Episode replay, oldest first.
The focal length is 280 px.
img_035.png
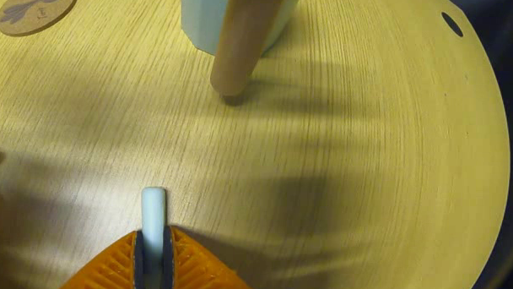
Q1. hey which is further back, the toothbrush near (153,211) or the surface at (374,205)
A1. The surface at (374,205)

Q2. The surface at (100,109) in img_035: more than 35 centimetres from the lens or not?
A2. No

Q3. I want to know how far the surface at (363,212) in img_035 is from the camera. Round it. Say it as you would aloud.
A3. Eighteen centimetres

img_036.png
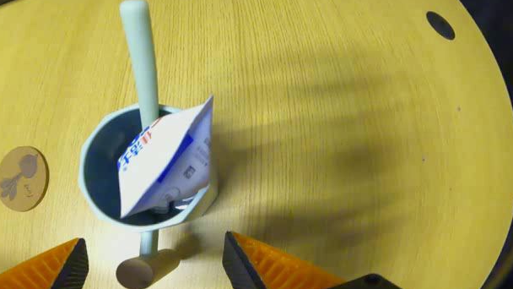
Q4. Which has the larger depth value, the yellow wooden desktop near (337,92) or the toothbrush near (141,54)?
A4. The yellow wooden desktop

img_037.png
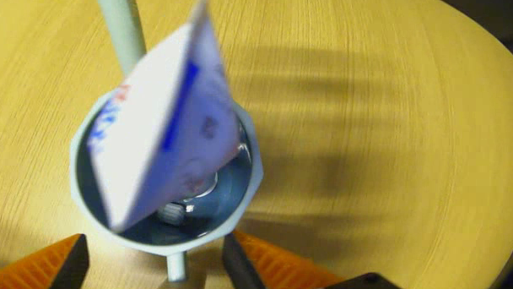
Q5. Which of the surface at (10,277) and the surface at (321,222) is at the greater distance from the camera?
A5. The surface at (321,222)

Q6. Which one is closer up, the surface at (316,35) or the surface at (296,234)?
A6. The surface at (296,234)

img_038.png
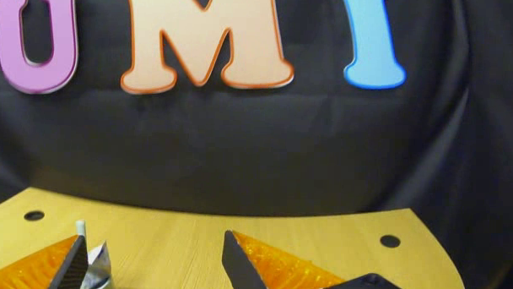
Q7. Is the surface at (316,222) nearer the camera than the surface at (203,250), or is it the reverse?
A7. The surface at (203,250)

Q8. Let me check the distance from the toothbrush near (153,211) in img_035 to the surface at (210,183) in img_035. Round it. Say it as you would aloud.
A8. Four centimetres

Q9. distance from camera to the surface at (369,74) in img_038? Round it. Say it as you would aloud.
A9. Fifty-seven centimetres

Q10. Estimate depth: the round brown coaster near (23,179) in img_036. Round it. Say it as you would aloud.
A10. Twenty-one centimetres

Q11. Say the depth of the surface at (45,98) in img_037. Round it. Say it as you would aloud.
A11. Twenty centimetres

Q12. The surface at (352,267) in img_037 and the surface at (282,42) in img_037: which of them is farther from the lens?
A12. The surface at (282,42) in img_037

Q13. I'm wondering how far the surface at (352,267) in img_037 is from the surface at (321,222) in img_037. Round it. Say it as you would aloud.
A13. Six centimetres

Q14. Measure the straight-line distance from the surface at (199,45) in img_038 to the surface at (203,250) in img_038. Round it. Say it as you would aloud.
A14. Forty-eight centimetres

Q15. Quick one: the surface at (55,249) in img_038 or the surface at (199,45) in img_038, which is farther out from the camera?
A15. The surface at (199,45) in img_038

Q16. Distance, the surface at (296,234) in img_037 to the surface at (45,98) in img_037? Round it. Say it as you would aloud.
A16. Twenty-eight centimetres

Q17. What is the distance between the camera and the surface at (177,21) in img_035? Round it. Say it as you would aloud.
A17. Eighteen centimetres

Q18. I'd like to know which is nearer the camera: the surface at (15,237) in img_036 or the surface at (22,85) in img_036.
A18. The surface at (15,237) in img_036

